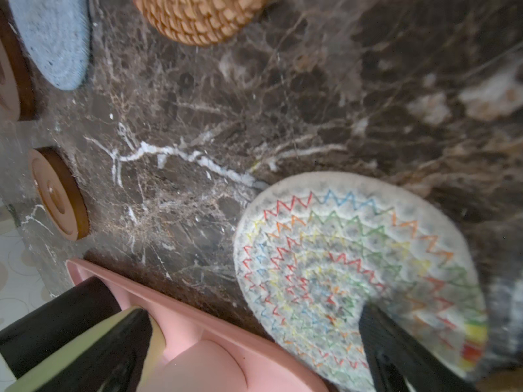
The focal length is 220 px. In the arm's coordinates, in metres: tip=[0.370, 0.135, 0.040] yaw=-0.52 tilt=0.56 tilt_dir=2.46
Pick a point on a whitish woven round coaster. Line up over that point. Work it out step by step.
Whitish woven round coaster: pixel (349, 264)
Going straight down, the gripper lands at: (281, 283)
Error right in the image ~ 0.030 m
Error up in the image ~ 0.024 m
Image right, in the arm's axes = (cos(yaw), sin(yaw)) = (cos(-0.52), sin(-0.52)) = (0.868, -0.497)
Image up, in the arm's axes = (-sin(yaw), cos(yaw)) = (0.497, 0.868)
Move = error right * image right + error up * image up = 0.030 * (0.868, -0.497) + 0.024 * (0.497, 0.868) = (0.038, 0.006) m
Goal = tip + move = (0.370, 0.135) + (0.038, 0.006) = (0.408, 0.141) m
Length of the move = sqrt(0.038**2 + 0.006**2) = 0.038 m
Lined up before the move (within 0.02 m)? 0.038 >= 0.02, so no
